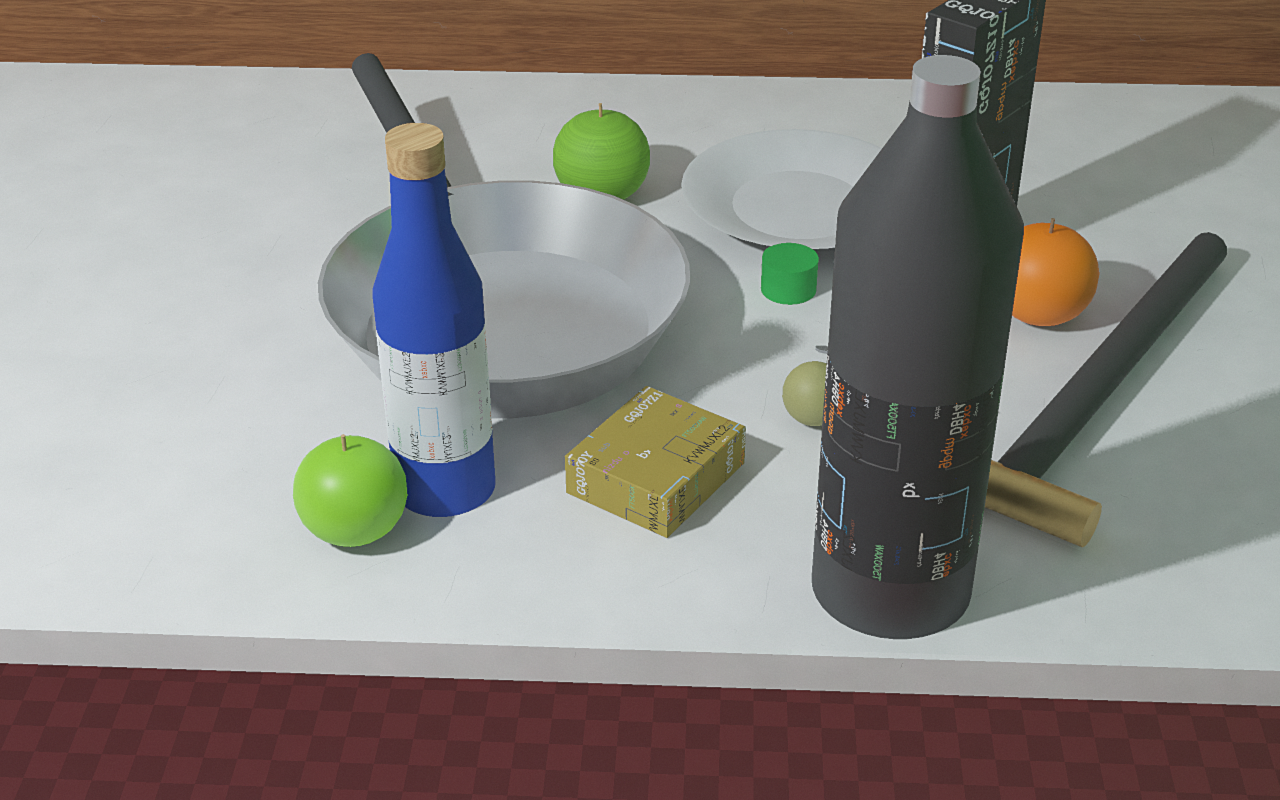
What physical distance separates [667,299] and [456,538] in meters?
0.241

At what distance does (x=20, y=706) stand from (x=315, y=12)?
0.754 metres

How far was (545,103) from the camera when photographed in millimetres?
1450

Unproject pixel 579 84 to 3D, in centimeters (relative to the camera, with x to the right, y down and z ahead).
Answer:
(-5.0, -25.8, 147.6)

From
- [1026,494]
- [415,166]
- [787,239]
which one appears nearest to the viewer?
[415,166]

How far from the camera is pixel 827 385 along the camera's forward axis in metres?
0.908

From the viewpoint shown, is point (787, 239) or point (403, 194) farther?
point (787, 239)

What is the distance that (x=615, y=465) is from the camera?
3.386 ft

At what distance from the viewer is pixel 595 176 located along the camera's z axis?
1282 millimetres

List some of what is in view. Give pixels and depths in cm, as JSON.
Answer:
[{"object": "plate", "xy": [777, 184], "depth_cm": 133.7}, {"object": "ball", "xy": [805, 392], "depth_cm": 108.4}]

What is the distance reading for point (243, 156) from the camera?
138.2cm

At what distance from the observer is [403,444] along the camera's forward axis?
40.03 inches

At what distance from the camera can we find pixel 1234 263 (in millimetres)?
1255

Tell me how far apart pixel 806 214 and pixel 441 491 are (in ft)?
1.327

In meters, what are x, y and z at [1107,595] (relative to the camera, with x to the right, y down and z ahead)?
(0.256, 0.107, 0.987)

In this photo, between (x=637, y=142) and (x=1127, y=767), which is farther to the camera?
(x=1127, y=767)

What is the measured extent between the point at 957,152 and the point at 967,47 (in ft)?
1.113

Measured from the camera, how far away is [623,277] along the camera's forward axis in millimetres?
1233
